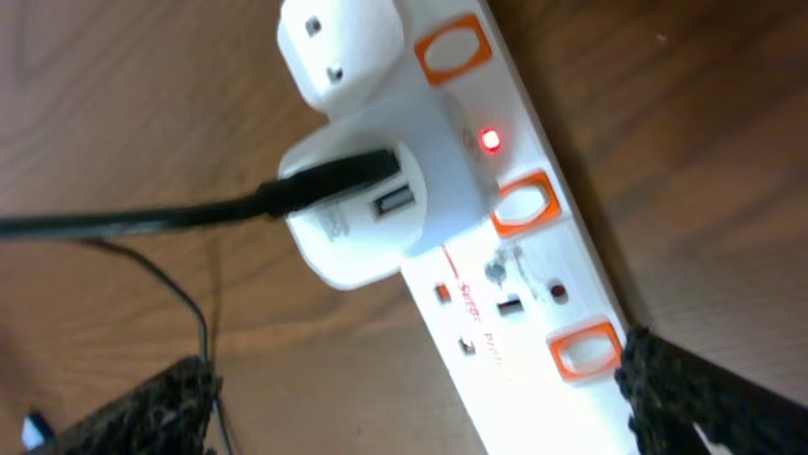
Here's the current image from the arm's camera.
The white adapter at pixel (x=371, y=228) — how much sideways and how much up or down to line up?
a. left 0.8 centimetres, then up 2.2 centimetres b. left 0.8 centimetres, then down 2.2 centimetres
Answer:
a
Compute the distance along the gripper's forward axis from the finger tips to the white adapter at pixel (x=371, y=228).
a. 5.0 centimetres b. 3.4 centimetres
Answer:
b
